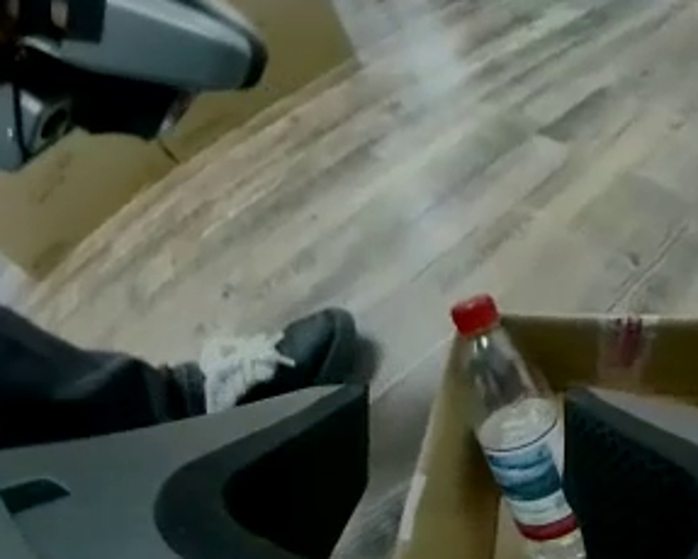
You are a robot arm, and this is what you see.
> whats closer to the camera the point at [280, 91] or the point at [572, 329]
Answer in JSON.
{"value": "point at [572, 329]"}
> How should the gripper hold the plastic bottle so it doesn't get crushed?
Gently, around its body
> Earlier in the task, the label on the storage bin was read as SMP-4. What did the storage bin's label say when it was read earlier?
SMP-4
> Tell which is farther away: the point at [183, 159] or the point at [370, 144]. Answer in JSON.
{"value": "point at [183, 159]"}
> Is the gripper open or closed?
It is open
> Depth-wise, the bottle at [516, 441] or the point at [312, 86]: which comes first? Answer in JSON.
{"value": "bottle at [516, 441]"}
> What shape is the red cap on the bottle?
The cap is a short, round cylinder.
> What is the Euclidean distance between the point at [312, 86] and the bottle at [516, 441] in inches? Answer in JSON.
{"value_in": 45.0}
